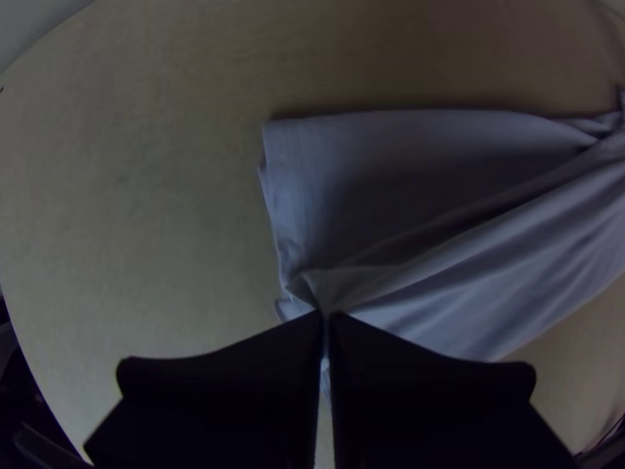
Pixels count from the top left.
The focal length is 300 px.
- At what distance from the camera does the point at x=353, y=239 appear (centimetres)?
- 18.0 centimetres
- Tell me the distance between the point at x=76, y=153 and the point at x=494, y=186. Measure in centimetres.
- 31.8 centimetres
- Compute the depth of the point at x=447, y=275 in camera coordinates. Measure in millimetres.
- 183 millimetres
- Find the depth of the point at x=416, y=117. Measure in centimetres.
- 18.3 centimetres
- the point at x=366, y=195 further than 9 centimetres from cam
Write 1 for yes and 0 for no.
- 1
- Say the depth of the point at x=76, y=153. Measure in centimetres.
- 17.3 centimetres
